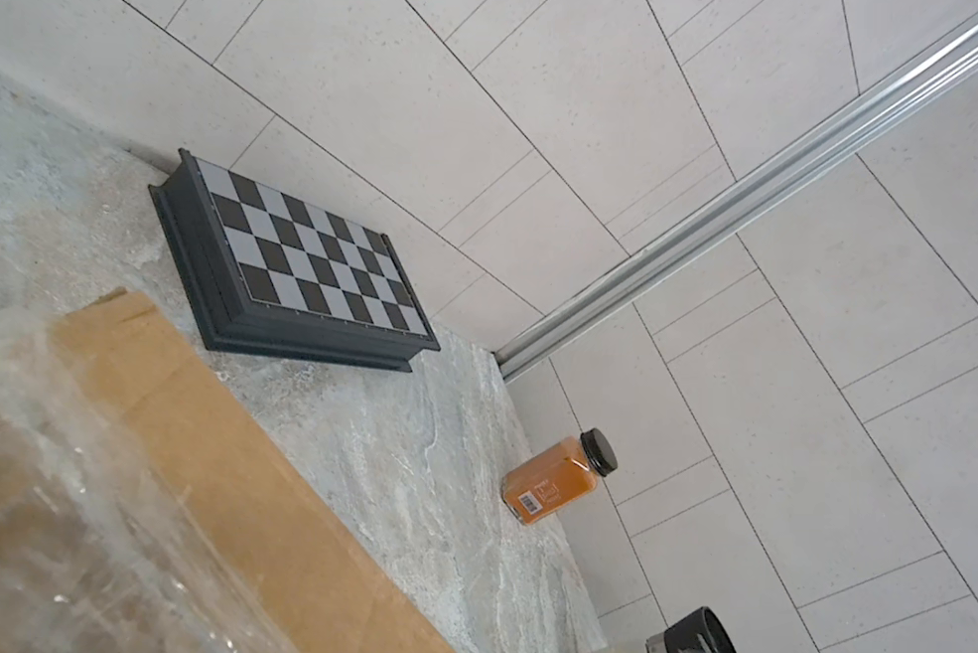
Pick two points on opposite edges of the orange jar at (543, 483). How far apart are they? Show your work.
Physical size ≈ 11.1 cm
Edges: (507, 503), (610, 447)
Size in the image = √((610 − 507)² + (503 − 447)²) = 117 px
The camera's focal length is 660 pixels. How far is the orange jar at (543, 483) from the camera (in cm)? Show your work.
Distance from the camera = focal length × physical size ÷ size in the image = 660 × 11.1 ÷ 117 = 62.6 cm
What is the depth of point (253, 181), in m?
0.500
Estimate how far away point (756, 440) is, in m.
0.709
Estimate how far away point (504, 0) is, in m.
0.490
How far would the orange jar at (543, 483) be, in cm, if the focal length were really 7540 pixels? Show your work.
Distance from the camera = focal length × physical size ÷ size in the image = 7540 × 11.1 ÷ 117 = 715.3 cm
